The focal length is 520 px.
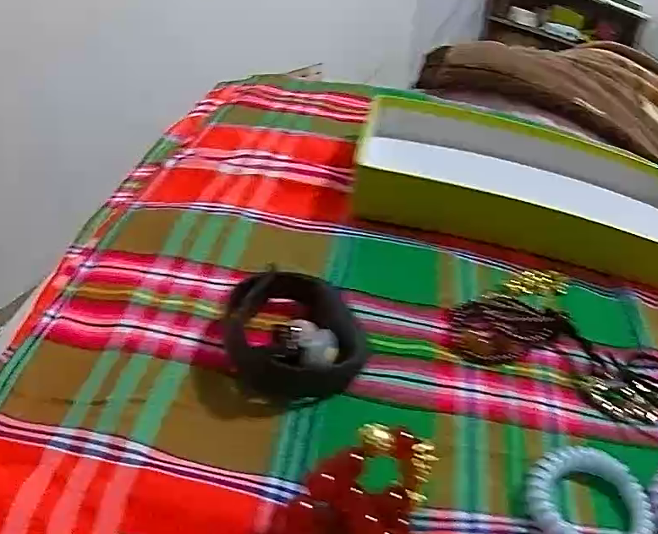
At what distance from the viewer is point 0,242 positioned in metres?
0.786

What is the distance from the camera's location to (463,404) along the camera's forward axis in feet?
0.641

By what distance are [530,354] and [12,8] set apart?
33.28 inches

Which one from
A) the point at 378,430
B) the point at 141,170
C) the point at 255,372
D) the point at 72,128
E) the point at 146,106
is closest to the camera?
the point at 378,430

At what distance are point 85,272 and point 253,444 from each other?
0.134m

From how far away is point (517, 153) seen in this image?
1.312ft

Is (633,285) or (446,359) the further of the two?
(633,285)

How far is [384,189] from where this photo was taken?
0.932 feet

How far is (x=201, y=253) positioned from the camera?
0.851 feet

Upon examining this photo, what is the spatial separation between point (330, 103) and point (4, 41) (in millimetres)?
573

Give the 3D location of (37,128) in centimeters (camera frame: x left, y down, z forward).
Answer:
(48.4, -26.6, 77.4)

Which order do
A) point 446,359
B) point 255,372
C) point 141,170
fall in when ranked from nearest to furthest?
point 255,372 < point 446,359 < point 141,170

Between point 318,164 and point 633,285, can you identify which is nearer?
point 633,285

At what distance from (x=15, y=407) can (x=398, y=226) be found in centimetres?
21.7

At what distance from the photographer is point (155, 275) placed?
0.795ft

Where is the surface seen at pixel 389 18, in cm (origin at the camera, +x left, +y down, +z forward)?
(-19.6, -84.3, 158.6)

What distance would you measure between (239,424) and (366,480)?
50mm

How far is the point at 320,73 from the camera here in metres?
1.413

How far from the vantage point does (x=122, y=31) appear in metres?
0.842

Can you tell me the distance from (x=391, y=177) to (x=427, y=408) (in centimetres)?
13.5

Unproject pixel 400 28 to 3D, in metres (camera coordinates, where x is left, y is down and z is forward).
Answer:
(-0.242, -0.848, 1.671)

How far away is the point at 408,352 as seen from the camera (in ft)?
0.712

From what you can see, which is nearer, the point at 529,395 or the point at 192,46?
the point at 529,395
